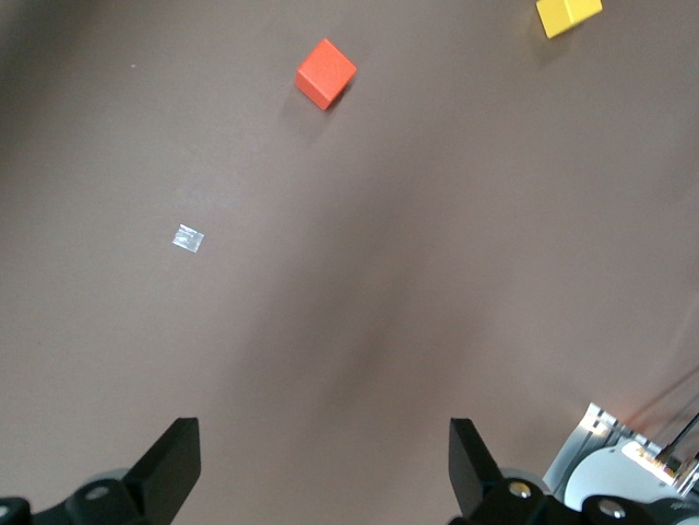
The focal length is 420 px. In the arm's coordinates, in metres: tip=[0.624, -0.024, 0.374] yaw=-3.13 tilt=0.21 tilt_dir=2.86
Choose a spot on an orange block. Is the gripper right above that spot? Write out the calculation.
Orange block: pixel (326, 71)
Spot straight below the gripper: (283, 274)
Error right in the image: about 0.054 m
Error up in the image: about 0.229 m
Image right, in the arm's axes = (cos(yaw), sin(yaw)) = (cos(-3.13), sin(-3.13)) = (-1.000, -0.012)
Image up, in the arm's axes = (-sin(yaw), cos(yaw)) = (0.012, -1.000)
Move = error right * image right + error up * image up = 0.054 * (-1.000, -0.012) + 0.229 * (0.012, -1.000) = (-0.051, -0.230) m
Target = tip + move = (0.624, -0.024) + (-0.051, -0.230) = (0.573, -0.254) m
Length of the move = sqrt((-0.051)^2 + (-0.230)^2) = 0.236 m
Lined up (within 0.02 m)? 0.236 >= 0.02, so no
